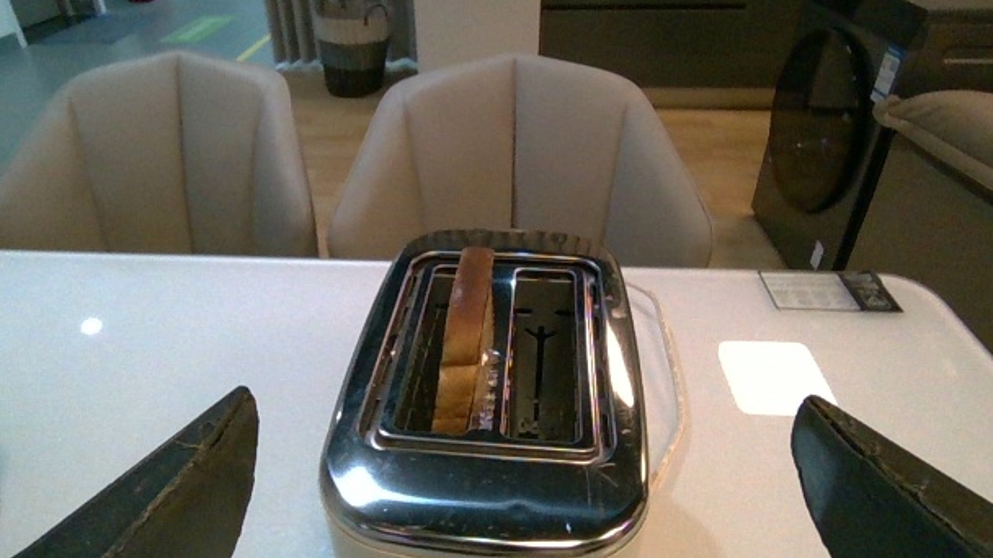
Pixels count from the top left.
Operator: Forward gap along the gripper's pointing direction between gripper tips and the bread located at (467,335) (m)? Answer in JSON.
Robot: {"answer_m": 0.194}
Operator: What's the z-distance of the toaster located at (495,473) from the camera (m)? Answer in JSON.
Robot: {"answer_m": 0.290}
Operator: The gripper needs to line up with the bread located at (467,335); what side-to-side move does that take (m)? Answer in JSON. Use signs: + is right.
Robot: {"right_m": -0.010}
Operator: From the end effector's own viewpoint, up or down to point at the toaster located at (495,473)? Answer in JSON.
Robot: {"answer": "down"}
